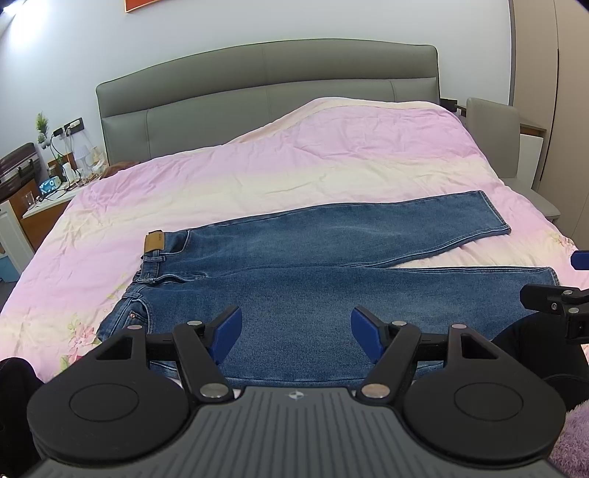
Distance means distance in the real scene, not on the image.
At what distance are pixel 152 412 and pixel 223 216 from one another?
61.9 centimetres

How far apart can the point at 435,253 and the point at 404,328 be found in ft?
1.479

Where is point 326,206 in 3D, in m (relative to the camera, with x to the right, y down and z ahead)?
(0.058, -0.084, 0.627)

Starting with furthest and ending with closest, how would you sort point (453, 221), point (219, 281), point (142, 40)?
point (142, 40) > point (453, 221) > point (219, 281)

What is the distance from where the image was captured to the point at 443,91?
136.5 centimetres

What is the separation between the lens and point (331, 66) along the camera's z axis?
3.732ft

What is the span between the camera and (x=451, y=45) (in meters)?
1.183

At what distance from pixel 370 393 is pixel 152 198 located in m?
0.853

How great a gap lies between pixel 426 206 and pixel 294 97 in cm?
87.2

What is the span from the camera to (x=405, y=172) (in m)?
0.760

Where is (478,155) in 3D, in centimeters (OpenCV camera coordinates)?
(70.1, -34.7, 86.4)

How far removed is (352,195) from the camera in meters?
0.674

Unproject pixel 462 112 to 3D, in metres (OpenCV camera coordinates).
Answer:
(1.034, -0.838, 1.363)

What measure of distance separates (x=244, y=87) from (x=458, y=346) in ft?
4.509

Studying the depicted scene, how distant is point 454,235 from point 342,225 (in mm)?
250

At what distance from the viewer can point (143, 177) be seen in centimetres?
82.3

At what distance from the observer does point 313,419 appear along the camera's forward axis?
0.051 m

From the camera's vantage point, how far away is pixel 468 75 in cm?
130.0

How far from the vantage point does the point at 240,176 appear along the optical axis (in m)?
0.804

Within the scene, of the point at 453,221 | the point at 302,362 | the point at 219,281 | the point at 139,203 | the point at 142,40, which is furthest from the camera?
the point at 142,40

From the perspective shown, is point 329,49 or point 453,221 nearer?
point 453,221

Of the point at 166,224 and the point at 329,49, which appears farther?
the point at 329,49

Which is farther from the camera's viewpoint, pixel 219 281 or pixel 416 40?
pixel 416 40
